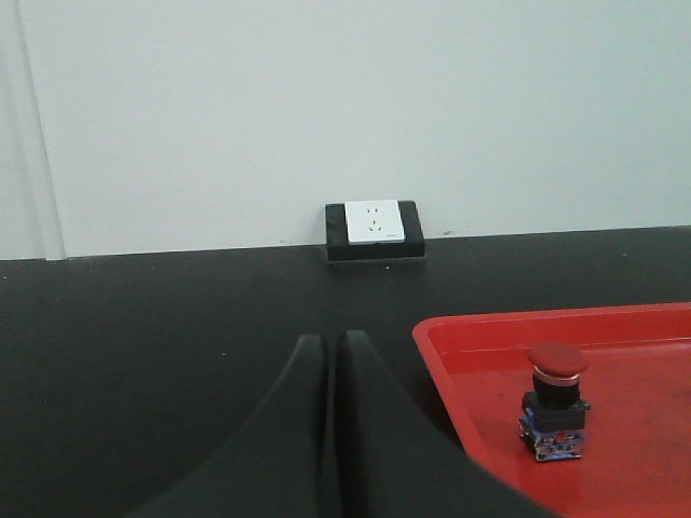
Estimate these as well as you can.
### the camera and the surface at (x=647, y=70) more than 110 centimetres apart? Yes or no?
no

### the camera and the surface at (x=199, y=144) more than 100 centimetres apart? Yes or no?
no

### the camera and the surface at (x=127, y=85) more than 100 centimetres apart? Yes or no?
no

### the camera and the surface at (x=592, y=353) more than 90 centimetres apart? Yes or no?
no

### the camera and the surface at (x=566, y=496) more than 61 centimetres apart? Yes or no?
no

